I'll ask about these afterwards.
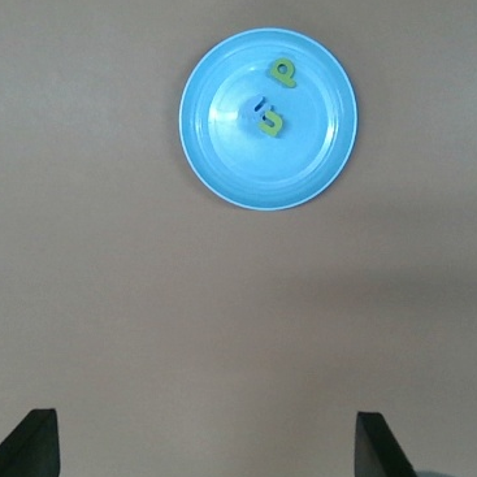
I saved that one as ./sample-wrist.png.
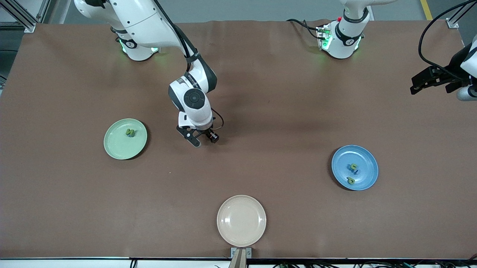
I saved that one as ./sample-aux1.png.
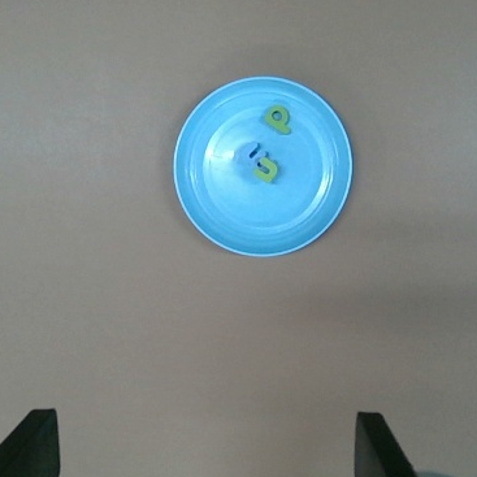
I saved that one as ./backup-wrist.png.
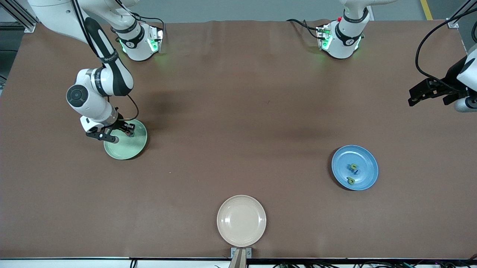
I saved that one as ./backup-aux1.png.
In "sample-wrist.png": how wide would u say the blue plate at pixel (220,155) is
20.1 centimeters
